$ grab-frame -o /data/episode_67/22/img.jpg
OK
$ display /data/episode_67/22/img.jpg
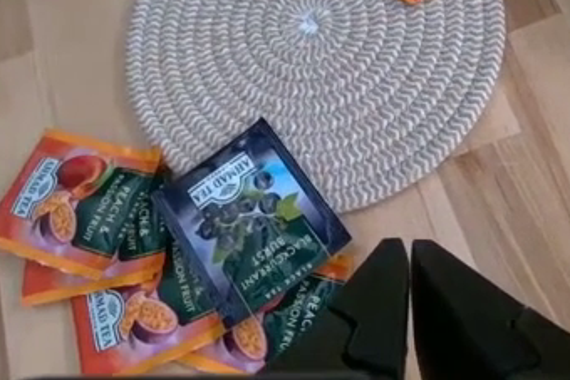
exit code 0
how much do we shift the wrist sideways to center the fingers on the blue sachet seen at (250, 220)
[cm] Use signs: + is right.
-6.1
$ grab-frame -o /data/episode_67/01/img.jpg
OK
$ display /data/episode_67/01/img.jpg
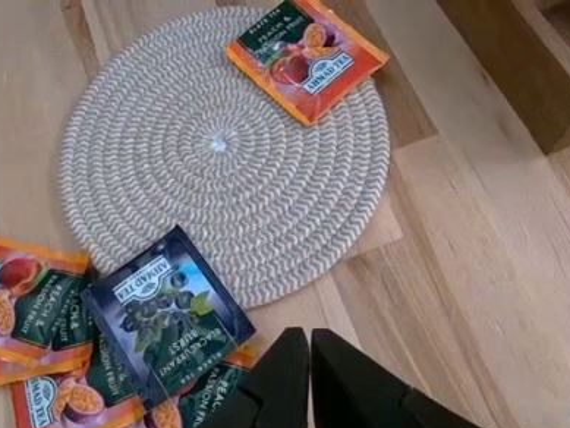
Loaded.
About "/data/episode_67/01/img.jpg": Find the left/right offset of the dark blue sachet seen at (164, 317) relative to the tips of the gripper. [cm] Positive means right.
-6.4
